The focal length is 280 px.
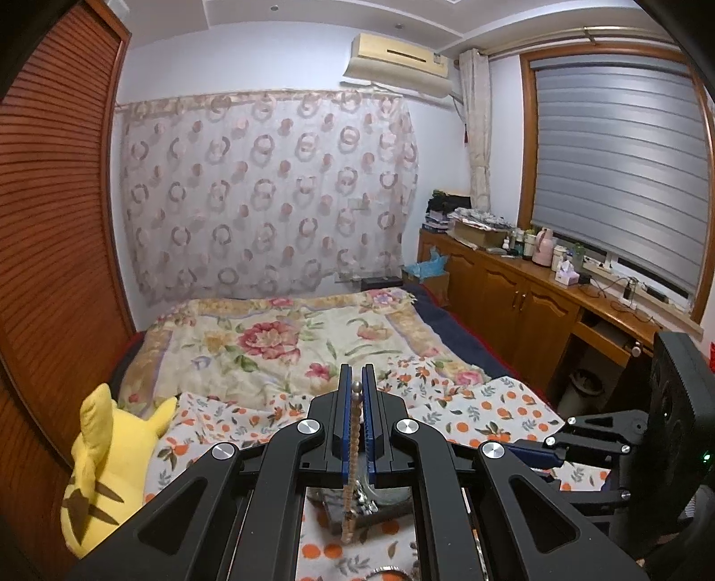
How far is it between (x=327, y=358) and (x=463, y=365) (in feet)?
1.684

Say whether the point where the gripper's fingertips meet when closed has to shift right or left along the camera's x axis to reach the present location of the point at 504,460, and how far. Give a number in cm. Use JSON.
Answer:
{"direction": "right", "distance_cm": 4.1}

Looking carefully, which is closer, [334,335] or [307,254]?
[334,335]

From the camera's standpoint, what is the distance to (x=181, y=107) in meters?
1.256

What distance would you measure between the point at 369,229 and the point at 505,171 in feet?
4.003

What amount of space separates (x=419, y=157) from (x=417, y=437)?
2393 mm

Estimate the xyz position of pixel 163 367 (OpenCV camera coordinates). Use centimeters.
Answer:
(-67.5, 22.2, 77.1)

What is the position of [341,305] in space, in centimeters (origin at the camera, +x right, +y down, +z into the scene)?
(-8.0, 0.7, 140.1)

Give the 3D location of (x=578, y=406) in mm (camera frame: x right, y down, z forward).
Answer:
(1335, 621, 1172)

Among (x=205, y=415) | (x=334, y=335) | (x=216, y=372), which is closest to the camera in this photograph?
(x=205, y=415)

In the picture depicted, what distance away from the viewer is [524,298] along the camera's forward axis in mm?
1377

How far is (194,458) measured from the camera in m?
0.296

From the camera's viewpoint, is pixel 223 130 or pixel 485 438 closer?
pixel 485 438

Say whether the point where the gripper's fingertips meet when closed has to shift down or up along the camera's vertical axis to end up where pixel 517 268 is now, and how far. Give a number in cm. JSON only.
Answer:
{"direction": "up", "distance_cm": 24.3}

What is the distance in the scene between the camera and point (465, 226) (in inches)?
70.29

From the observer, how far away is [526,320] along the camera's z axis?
1.378 metres

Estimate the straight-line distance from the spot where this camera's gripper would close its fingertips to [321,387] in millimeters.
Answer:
765

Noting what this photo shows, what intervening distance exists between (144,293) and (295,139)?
1.651 metres

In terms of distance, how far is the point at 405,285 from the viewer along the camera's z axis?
168.0 centimetres

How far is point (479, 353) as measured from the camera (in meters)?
1.045

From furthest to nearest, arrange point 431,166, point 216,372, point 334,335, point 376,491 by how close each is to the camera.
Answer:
point 431,166 → point 334,335 → point 216,372 → point 376,491

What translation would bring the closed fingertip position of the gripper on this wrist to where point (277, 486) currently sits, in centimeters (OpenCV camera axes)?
(-1.9, 0.9, -7.7)

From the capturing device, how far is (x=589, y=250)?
4.216 feet

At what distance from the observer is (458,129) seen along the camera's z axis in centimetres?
202.6

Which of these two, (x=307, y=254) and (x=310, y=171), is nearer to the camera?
(x=310, y=171)

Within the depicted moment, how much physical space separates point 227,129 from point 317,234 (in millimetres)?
1075

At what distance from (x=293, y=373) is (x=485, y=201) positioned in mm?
1950
